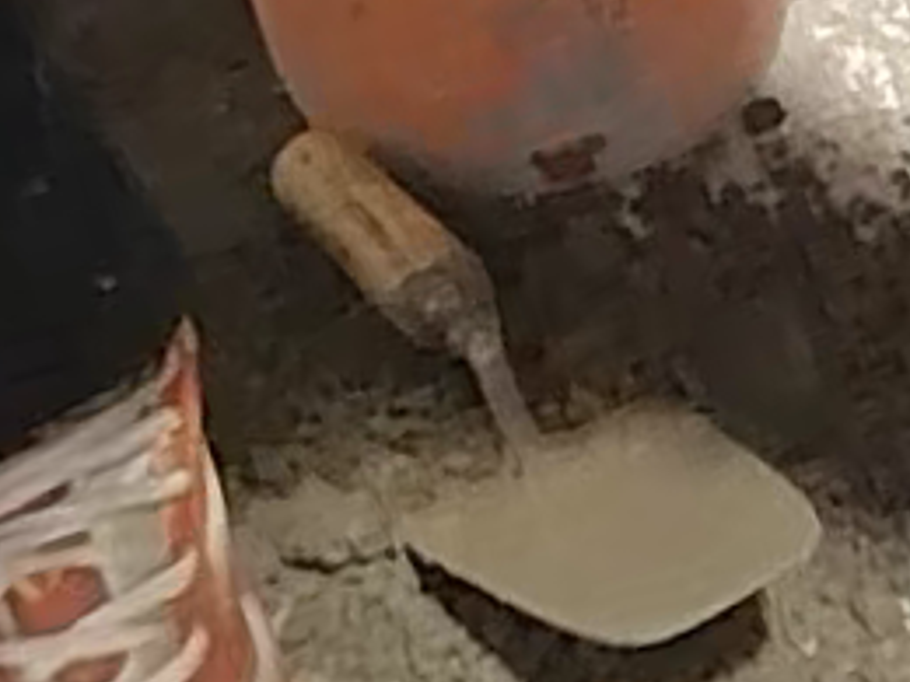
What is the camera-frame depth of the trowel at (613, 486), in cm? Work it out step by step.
Opposite edges: (270, 161), (801, 566)
Physical size parallel to the image plane ≈ 19.8 cm
Apparent size = √((801 - 270)² + (566 - 161)²) = 668 px
Focal length ≈ 1960 px
Distance = focal length · physical size / apparent size = 1960 · 19.8 / 668 = 58.1 cm
